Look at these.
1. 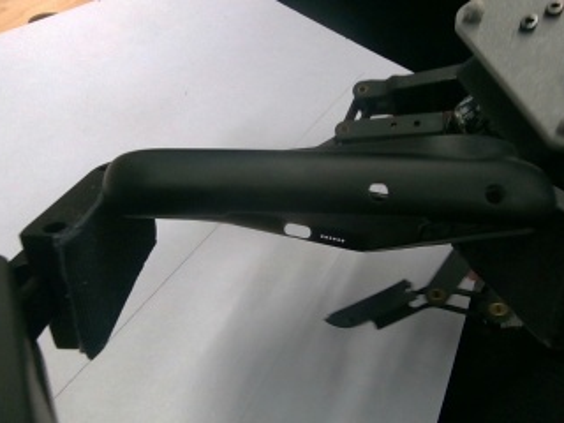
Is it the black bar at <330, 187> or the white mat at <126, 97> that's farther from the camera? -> white mat
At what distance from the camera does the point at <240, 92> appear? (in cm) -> 40.3
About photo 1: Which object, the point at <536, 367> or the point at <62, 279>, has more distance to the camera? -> point at <536, 367>
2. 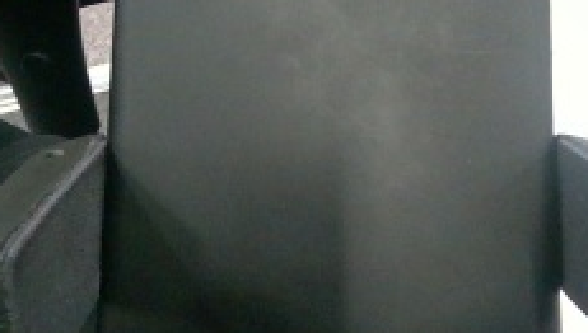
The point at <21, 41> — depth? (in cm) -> 41.9
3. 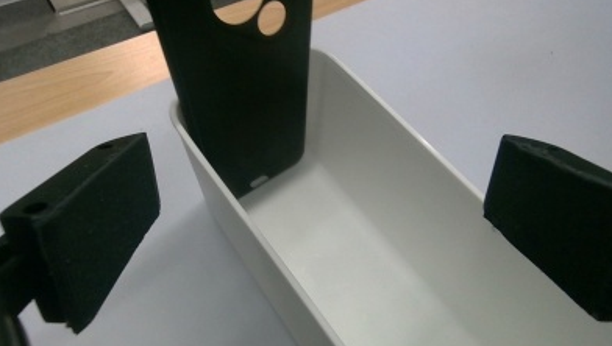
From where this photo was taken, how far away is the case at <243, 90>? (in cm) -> 18.0
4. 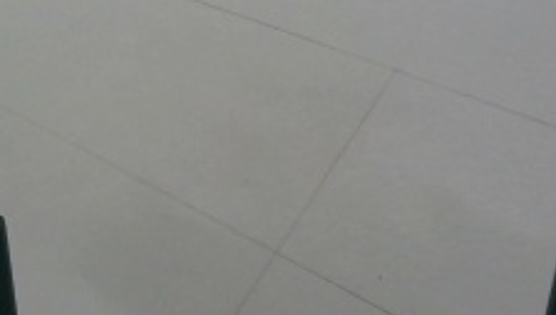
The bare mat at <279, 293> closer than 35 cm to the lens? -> yes
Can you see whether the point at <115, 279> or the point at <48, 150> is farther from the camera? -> point at <48, 150>
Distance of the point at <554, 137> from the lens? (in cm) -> 20.4
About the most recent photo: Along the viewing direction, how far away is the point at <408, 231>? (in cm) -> 18.8
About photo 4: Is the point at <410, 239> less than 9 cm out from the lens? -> no
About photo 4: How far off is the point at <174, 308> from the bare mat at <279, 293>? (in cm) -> 3.6
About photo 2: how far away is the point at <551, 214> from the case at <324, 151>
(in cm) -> 3.6
